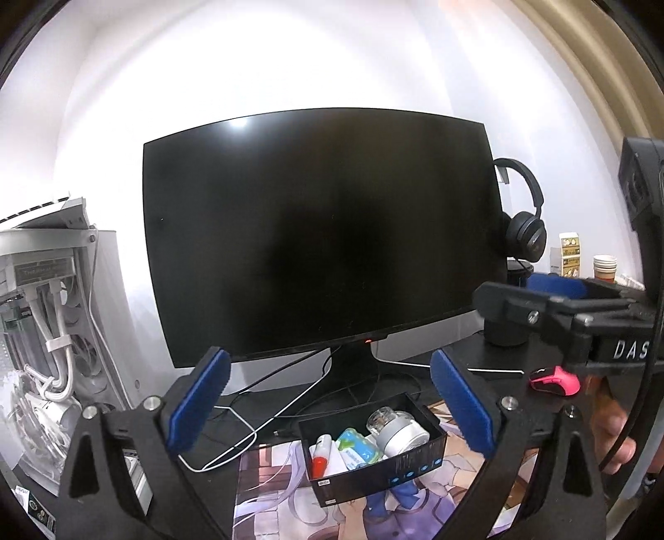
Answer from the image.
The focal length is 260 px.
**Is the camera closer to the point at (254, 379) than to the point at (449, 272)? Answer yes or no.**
no

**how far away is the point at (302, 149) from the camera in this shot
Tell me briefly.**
In this image, the depth of the point at (302, 149) is roughly 324mm.

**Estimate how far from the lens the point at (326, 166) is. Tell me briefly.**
The point at (326, 166) appears at a camera distance of 332mm.

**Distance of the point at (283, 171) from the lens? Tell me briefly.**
The camera is separated from the point at (283, 171) by 323mm.

